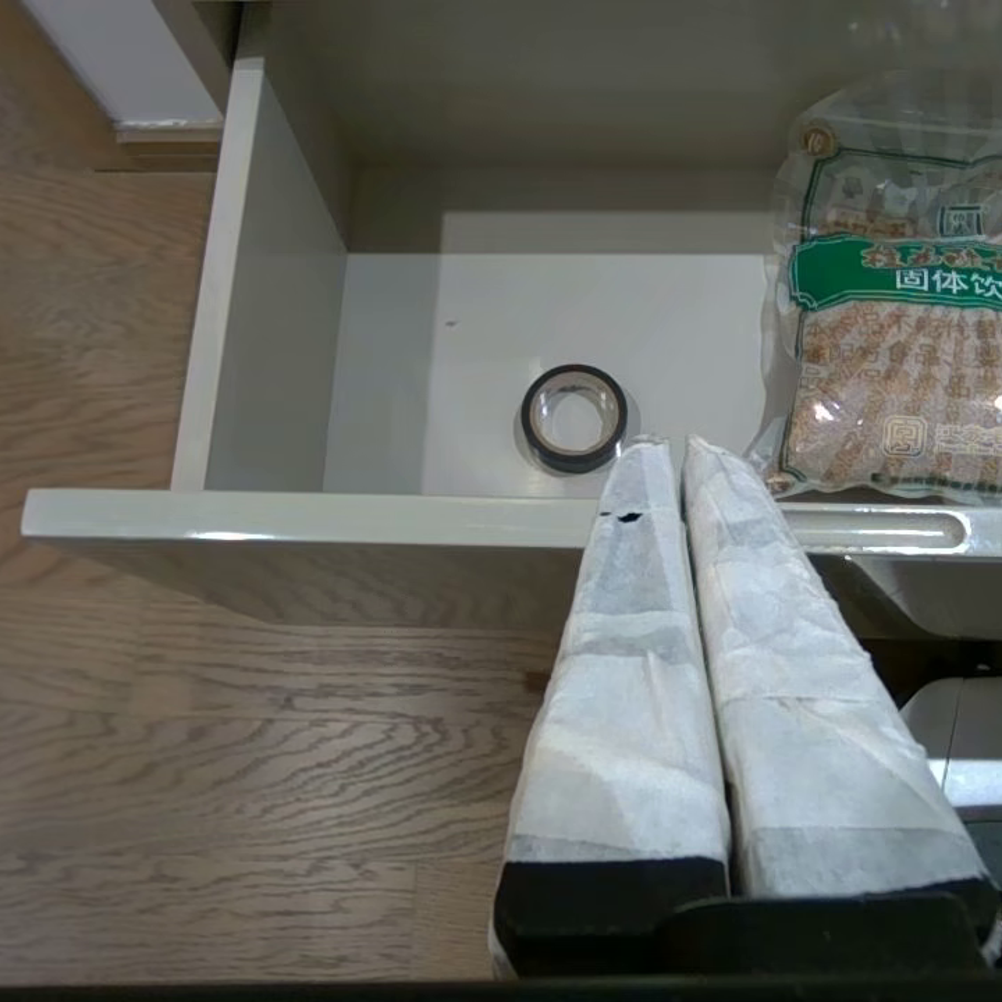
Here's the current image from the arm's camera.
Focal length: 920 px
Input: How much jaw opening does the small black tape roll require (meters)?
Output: 0.063 metres
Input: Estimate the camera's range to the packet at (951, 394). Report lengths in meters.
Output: 0.484 metres
